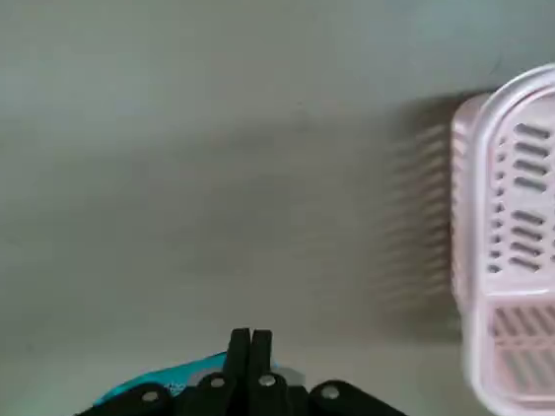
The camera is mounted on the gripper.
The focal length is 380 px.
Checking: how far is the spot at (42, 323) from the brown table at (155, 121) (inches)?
14 inches.
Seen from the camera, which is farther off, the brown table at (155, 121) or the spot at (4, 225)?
The spot at (4, 225).
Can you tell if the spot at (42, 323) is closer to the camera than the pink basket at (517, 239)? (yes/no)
No.
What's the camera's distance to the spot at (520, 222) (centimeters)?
41 centimeters.
